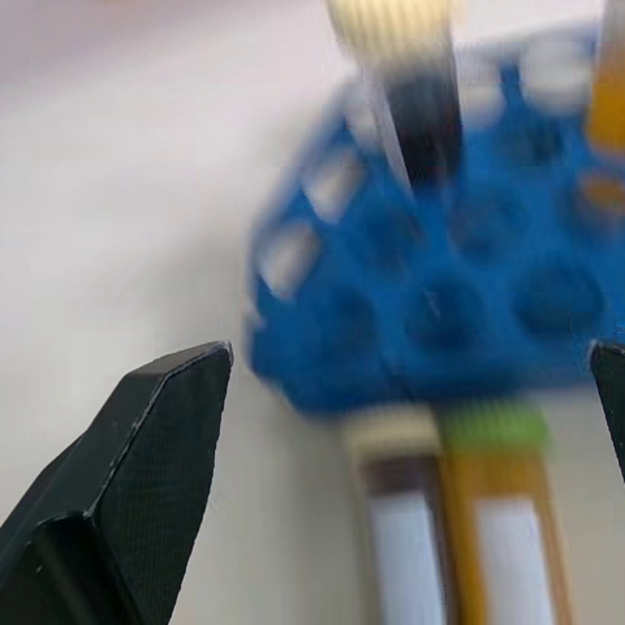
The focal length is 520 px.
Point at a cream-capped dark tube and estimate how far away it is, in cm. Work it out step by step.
Location: (393, 445)
Edge pixels: (368, 525), (443, 511)
Size in the image = sqrt((443 - 368)**2 + (525 - 511)**2) = 76 px
Actual size ~ 2.4 cm
Depth = focal length * actual size / size in the image = 520 * 2.4 / 76 = 16.4 cm
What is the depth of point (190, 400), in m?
0.082
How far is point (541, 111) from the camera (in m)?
0.194
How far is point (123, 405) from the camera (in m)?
0.070
